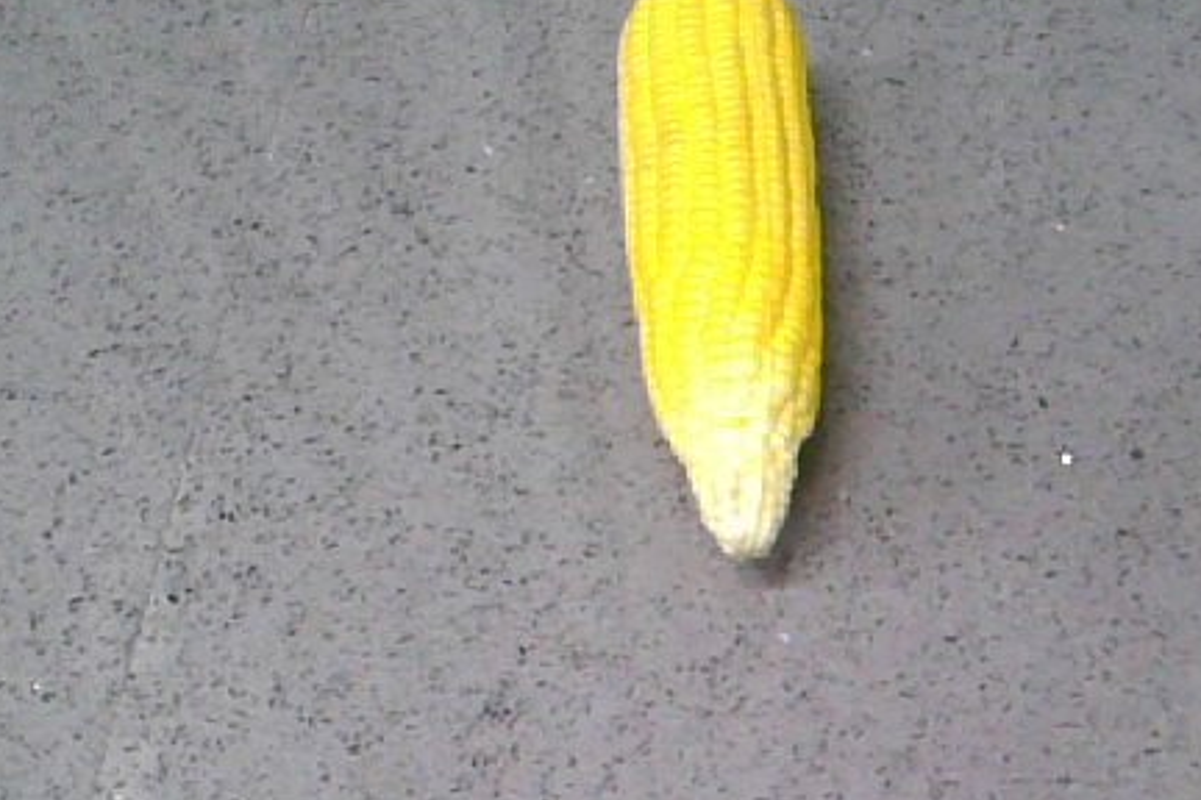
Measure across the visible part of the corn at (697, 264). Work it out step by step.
Real size ≈ 4.5 cm
Endpoints: (631, 268), (820, 257)
Size in pixels = √((820 - 631)² + (268 - 257)²) = 189 px
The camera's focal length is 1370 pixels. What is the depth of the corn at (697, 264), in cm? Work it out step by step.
Distance from the camera = focal length × real size / size in pixels = 1370 × 4.5 / 189 = 32.6 cm
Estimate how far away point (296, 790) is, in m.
0.295
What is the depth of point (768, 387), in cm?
30.5
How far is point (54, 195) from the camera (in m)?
0.391
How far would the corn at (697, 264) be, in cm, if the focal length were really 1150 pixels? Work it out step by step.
Distance from the camera = focal length × real size / size in pixels = 1150 × 4.5 / 189 = 27.4 cm
